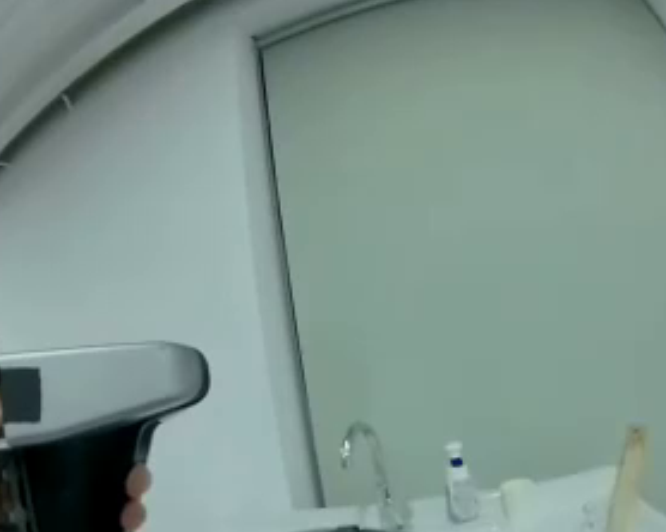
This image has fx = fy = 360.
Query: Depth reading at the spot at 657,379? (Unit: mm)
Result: 672
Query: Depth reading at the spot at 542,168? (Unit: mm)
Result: 942
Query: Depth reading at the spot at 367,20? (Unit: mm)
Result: 1321
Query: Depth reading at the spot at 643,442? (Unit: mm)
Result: 369
